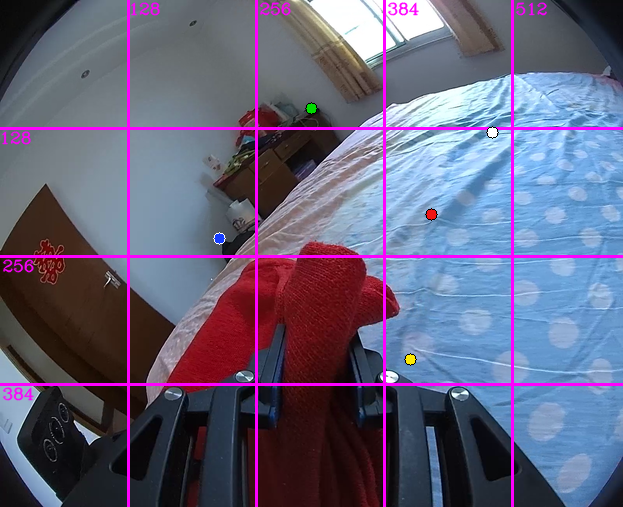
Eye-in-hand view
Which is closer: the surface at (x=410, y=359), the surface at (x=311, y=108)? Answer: surface at (x=410, y=359)
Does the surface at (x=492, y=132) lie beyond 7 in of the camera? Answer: yes
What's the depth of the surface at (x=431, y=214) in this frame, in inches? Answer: 11.2
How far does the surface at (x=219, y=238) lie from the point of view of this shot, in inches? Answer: 80.9
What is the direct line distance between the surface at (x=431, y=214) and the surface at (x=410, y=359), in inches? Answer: 7.6
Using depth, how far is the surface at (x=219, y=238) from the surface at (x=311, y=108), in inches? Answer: 62.7
